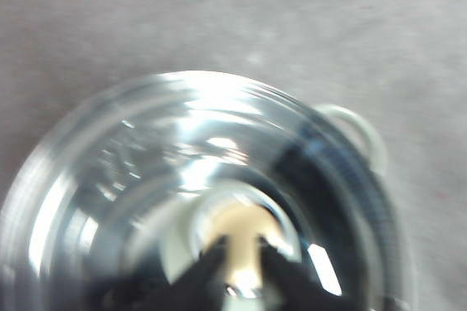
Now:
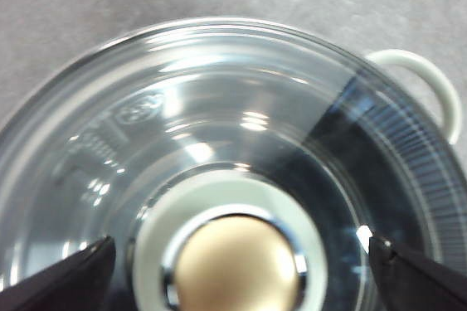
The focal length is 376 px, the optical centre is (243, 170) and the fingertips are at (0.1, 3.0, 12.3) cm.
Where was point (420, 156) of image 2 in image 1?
[354, 183]
